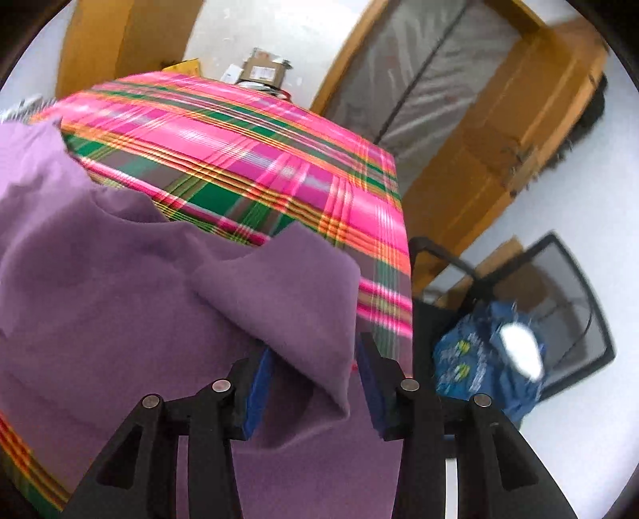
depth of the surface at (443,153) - 50.0 in
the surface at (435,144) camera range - 54.9 in
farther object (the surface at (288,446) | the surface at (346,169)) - the surface at (346,169)
